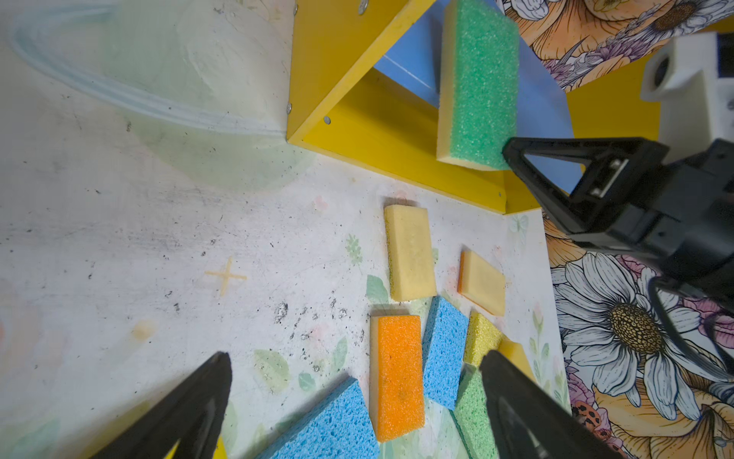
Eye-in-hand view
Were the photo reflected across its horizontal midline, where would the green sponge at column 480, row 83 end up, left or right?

right

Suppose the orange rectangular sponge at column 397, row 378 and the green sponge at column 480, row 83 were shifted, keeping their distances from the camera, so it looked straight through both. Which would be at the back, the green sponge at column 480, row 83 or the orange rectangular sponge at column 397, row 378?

the orange rectangular sponge

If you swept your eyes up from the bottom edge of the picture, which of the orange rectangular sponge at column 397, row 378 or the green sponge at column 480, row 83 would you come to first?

the orange rectangular sponge

